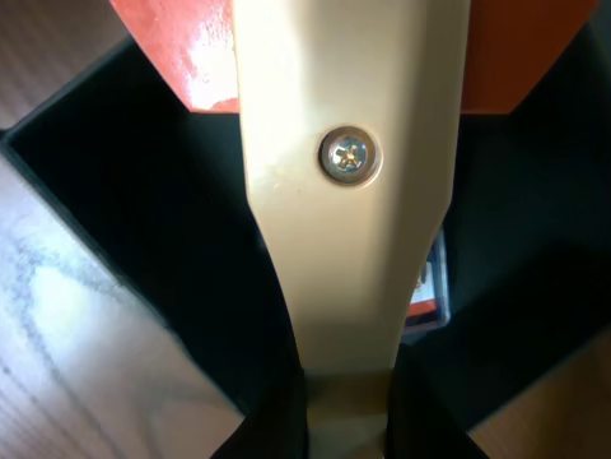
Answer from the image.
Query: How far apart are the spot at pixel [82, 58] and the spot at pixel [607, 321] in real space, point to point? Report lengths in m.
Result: 0.268 m
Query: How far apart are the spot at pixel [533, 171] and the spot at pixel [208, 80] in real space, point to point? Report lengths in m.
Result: 0.213 m
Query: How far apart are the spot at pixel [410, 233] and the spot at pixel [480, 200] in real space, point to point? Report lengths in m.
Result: 0.187 m
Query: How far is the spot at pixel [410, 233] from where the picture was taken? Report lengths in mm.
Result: 67 mm
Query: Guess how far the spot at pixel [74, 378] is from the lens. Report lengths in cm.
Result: 23.0 cm
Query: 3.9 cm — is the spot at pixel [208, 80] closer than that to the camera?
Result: No
